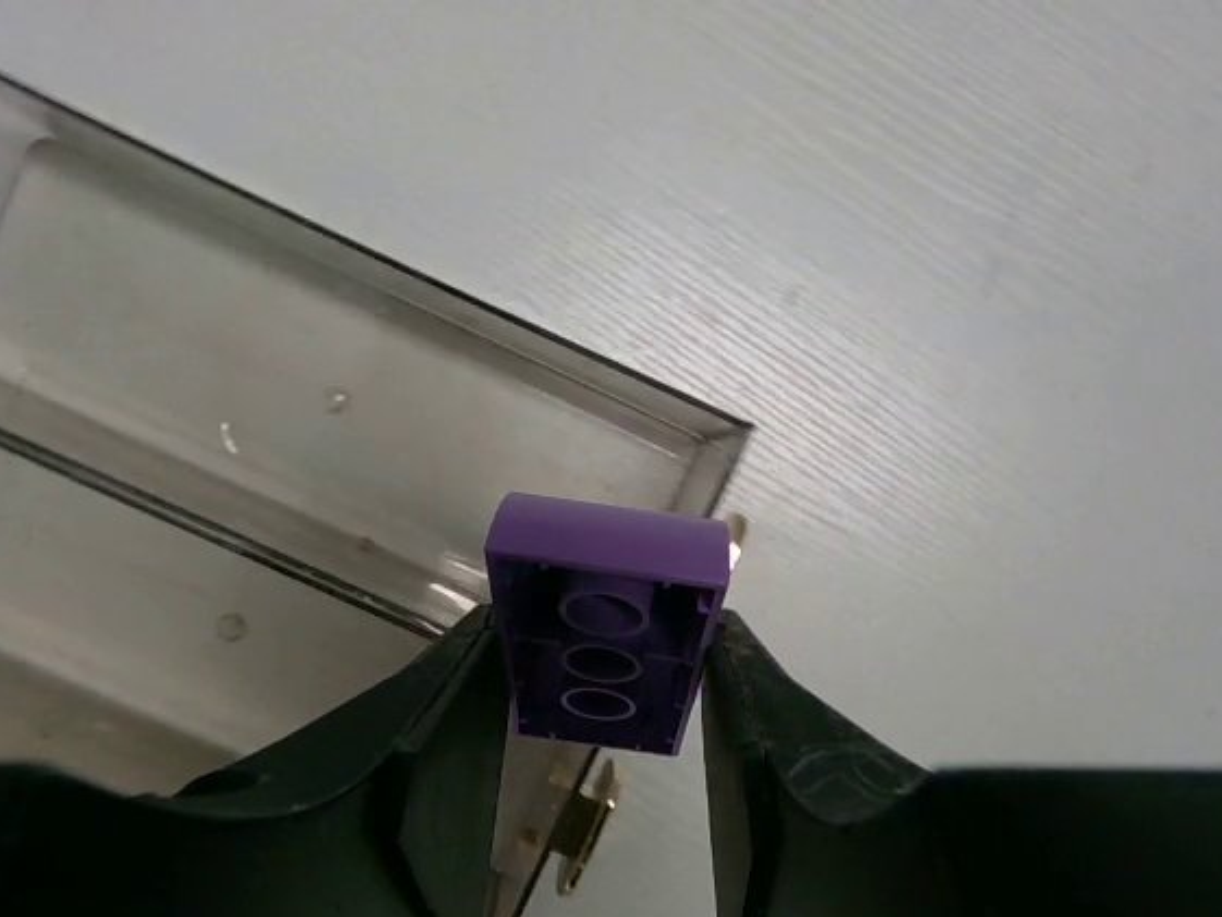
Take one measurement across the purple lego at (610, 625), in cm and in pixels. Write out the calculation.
Real size: about 3.2 cm
Edges: (495, 611), (711, 639)
Apparent size = sqrt((711 - 495)^2 + (639 - 611)^2) = 218 px
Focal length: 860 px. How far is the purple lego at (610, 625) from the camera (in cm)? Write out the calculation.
Distance from the camera = focal length * real size / apparent size = 860 * 3.2 / 218 = 12.6 cm
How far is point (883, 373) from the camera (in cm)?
27.2
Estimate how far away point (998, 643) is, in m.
0.281
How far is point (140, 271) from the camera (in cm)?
25.7
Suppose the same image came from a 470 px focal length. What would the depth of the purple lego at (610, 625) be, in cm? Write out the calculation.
Distance from the camera = focal length * real size / apparent size = 470 * 3.2 / 218 = 6.9 cm
